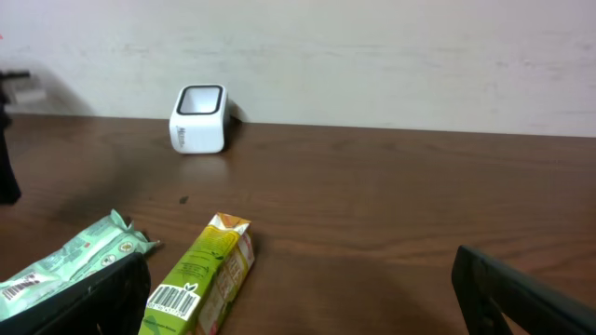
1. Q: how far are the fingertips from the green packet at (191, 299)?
~0.147 m
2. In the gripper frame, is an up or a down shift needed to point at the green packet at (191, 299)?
down
